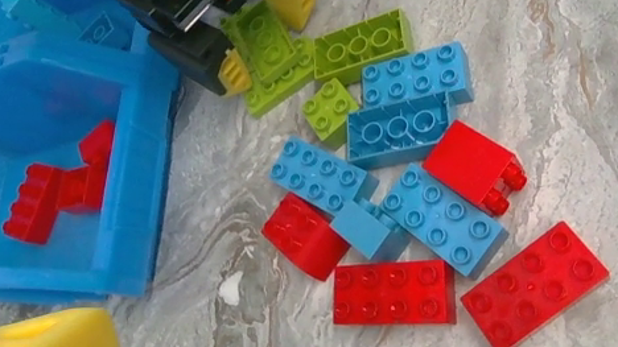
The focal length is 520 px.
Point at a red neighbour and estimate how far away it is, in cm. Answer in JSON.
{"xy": [556, 269], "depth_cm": 24.1}
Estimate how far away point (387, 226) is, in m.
0.28
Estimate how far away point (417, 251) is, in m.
0.29
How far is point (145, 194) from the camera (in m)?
0.35
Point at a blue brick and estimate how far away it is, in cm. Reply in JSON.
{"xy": [458, 232], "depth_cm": 26.6}
